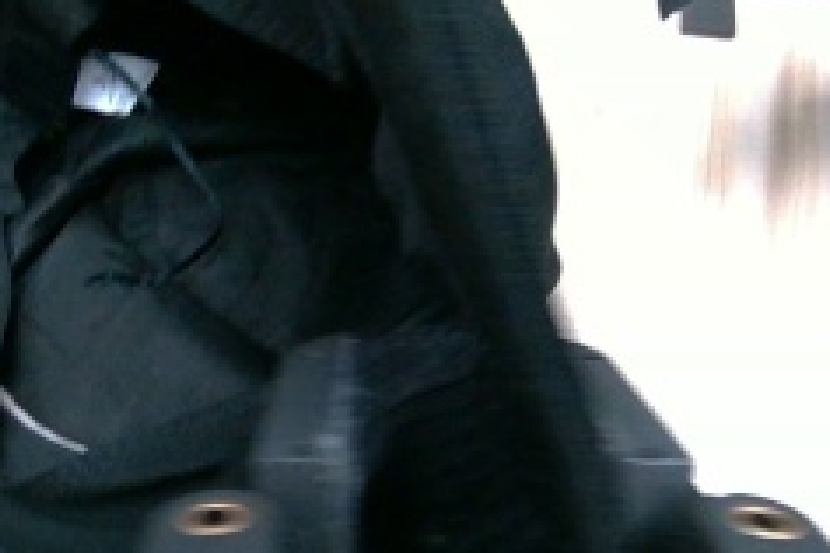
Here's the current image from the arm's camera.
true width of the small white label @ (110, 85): 2.3cm
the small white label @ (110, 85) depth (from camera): 25.6cm
